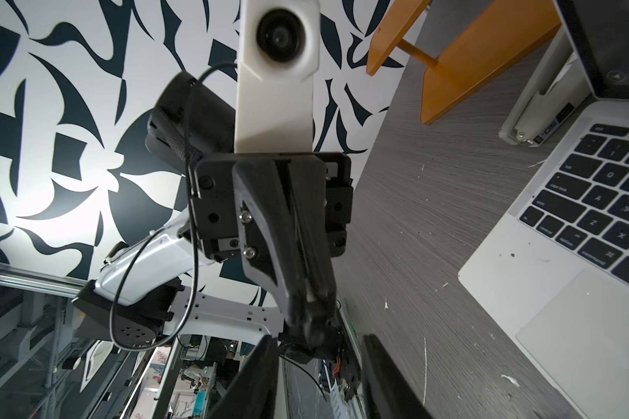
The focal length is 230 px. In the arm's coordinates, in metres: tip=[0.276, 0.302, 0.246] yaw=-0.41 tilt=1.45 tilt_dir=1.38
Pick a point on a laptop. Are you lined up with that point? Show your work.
Laptop: at (567, 272)
Spot straight below the gripper: (609, 416)
Gap right in the image: about 0.038 m (measured in the arm's xy plane; from this camera angle, the point appears left of the landing spot)
Gap up in the image: about 0.086 m
Image right, in the arm's axes = (cos(yaw), sin(yaw)) = (cos(-0.41), sin(-0.41)) = (0.917, -0.399)
Image up, in the arm's axes = (-sin(yaw), cos(yaw)) = (0.399, 0.917)
Move = gap right * image right + gap up * image up = 0.038 * (0.917, -0.399) + 0.086 * (0.399, 0.917) = (0.069, 0.064) m
Target = tip + move = (0.276, 0.302) + (0.069, 0.064) = (0.345, 0.366) m
Distance to move = sqrt(0.069^2 + 0.064^2) = 0.094 m
Lined up (within 0.02 m)? 0.094 >= 0.02, so no
